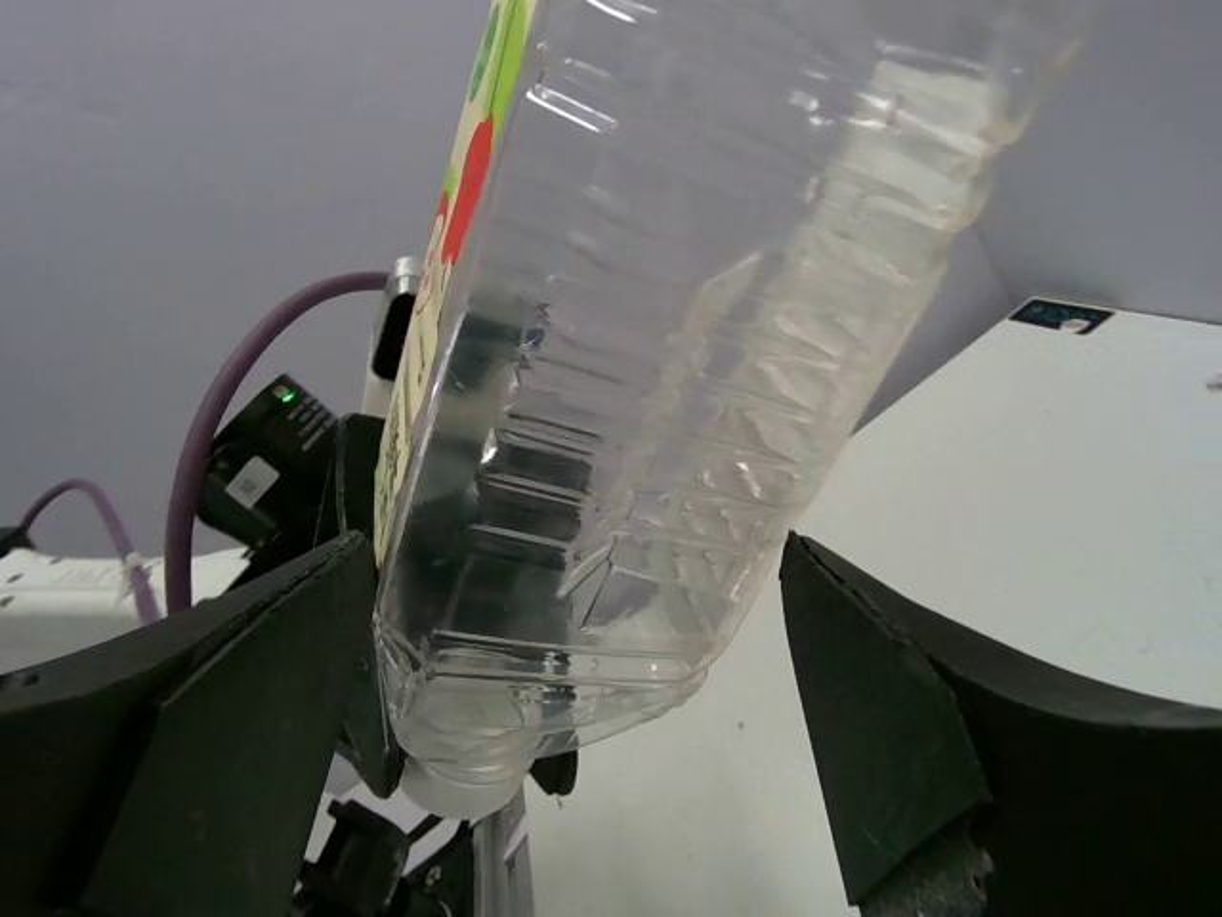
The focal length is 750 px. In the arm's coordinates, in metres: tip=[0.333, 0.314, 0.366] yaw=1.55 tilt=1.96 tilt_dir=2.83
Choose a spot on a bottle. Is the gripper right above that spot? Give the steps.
Bottle: pixel (707, 199)
Where the gripper would land: below the picture
Offset right in the picture ≈ 0.053 m
Offset up in the picture ≈ -0.021 m (as if seen from straight overhead; perspective puts the point's pixel above the landing spot)
Picture right, in the arm's axes = (cos(yaw), sin(yaw)) = (cos(1.55), sin(1.55)) = (0.021, 1.000)
Picture up, in the arm's axes = (-sin(yaw), cos(yaw)) = (-1.000, 0.021)
Move = offset right × picture right + offset up × picture up = 0.053 × (0.021, 1.000) + (-0.021) × (-1.000, 0.021) = (0.022, 0.053) m
Target = tip + move = (0.333, 0.314) + (0.022, 0.053) = (0.355, 0.367) m
Length of the move = √(0.022² + 0.053²) = 0.057 m
Lined up (within 0.02 m)? 0.057 ≥ 0.02, so no
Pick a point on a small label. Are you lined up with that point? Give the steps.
Small label: pixel (252, 482)
Where the gripper would land: below the picture
Offset right in the picture ≈ -0.156 m
Offset up in the picture ≈ 0.165 m
Picture right, in the arm's axes = (cos(yaw), sin(yaw)) = (cos(1.55), sin(1.55)) = (0.021, 1.000)
Picture up, in the arm's axes = (-sin(yaw), cos(yaw)) = (-1.000, 0.021)
Move = offset right × picture right + offset up × picture up = -0.156 × (0.021, 1.000) + 0.165 × (-1.000, 0.021) = (-0.168, -0.153) m
Target = tip + move = (0.333, 0.314) + (-0.168, -0.153) = (0.165, 0.161) m
Length of the move = √((-0.168)² + (-0.153)²) = 0.227 m
Lined up (within 0.02 m)? 0.227 ≥ 0.02, so no
